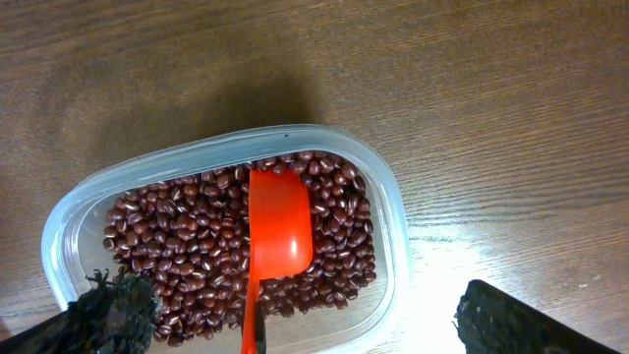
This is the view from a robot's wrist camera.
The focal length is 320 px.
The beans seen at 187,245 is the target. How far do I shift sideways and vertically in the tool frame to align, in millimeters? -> The sideways and vertical offset from the gripper's axis to the beans seen at 187,245 is 65 mm to the left and 31 mm down.
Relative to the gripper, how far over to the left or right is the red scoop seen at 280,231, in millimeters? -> 15 mm to the left to line up with the red scoop seen at 280,231.
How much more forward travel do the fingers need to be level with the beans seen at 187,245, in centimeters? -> 6.4 cm or so.
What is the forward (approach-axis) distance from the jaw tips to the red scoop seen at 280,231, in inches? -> 2.0 in forward.
